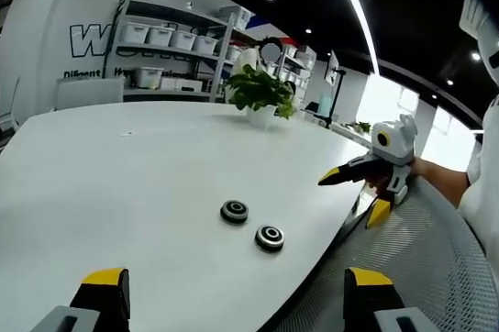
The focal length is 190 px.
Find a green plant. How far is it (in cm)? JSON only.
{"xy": [260, 90], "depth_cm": 85.8}
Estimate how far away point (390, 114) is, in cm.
399.6
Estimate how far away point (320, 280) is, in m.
0.240
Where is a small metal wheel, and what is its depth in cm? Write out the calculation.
Position in the image: (235, 212)
Opposite edges: (220, 210), (246, 213)
Apparent size = sqrt((246 - 220)**2 + (213 - 210)**2) = 26 px
True size ~ 4.0 cm
Depth = focal length * true size / apparent size = 190 * 4.0 / 26 = 29.2 cm
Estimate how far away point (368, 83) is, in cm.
418.0
